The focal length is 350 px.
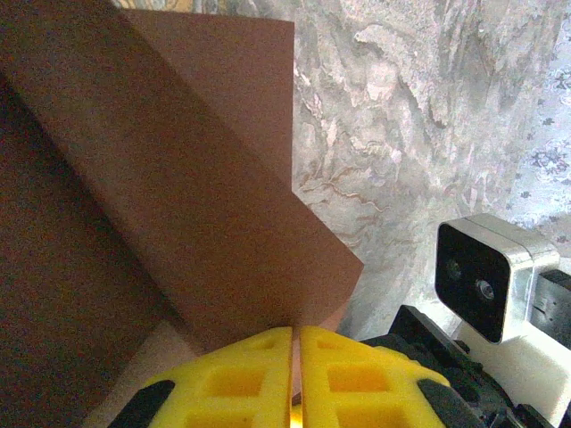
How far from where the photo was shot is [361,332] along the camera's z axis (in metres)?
0.202

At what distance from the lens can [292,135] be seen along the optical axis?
0.108 metres

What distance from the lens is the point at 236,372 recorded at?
0.232 ft

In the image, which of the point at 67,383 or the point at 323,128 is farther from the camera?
the point at 323,128

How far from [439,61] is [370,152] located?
2.89 inches

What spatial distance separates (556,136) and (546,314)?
20.80 inches

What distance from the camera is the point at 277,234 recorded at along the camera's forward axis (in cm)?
8.0

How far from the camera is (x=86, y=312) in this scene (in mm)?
70

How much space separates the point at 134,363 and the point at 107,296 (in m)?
0.021

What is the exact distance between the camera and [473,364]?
0.157 metres

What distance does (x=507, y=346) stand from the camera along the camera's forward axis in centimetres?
14.4

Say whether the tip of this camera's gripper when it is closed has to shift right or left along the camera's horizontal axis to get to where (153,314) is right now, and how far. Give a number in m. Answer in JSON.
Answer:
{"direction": "left", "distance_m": 0.034}

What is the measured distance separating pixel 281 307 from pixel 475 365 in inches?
4.62

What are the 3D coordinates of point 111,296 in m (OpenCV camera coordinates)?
(-0.038, 0.017, 0.073)

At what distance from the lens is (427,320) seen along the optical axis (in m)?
0.184

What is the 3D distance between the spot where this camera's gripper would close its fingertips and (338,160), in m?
0.070

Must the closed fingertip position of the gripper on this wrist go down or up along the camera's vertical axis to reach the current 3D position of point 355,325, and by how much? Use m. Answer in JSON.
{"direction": "down", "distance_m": 0.026}

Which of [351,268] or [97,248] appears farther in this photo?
[351,268]

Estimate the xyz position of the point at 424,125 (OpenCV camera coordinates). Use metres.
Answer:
(0.072, -0.048, 0.187)

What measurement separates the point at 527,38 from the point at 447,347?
305 mm

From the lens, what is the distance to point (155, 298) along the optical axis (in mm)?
82

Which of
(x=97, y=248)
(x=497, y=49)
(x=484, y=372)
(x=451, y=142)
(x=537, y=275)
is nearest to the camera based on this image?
(x=97, y=248)

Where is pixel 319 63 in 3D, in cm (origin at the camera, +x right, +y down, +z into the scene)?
(0.9, -4.7, 10.9)

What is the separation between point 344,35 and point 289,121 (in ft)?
0.134

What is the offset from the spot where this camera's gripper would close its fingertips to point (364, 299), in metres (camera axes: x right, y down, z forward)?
(0.039, 0.011, 0.098)

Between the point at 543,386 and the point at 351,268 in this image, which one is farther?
the point at 543,386

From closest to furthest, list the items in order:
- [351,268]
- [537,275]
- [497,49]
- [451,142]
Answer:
1. [351,268]
2. [537,275]
3. [451,142]
4. [497,49]
